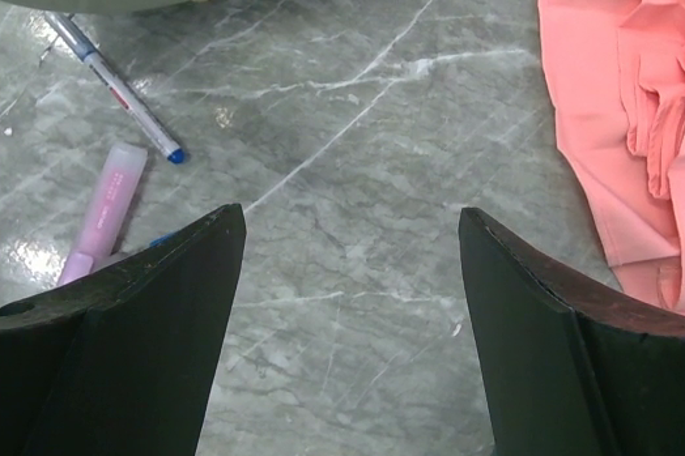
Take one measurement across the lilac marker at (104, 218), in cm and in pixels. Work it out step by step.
Actual size ≈ 2.2 cm
Edges: (87, 212), (121, 225)
Size in pixels = √((121 − 87)² + (225 − 212)²) = 36 px
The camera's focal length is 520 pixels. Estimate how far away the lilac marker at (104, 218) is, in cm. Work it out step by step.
Depth = focal length × actual size / size in pixels = 520 × 2.2 / 36 = 31.8 cm
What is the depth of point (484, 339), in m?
0.12
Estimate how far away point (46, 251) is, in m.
0.33
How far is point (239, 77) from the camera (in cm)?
35.9
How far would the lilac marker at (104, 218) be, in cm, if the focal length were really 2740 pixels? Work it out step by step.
Depth = focal length × actual size / size in pixels = 2740 × 2.2 / 36 = 167.4 cm
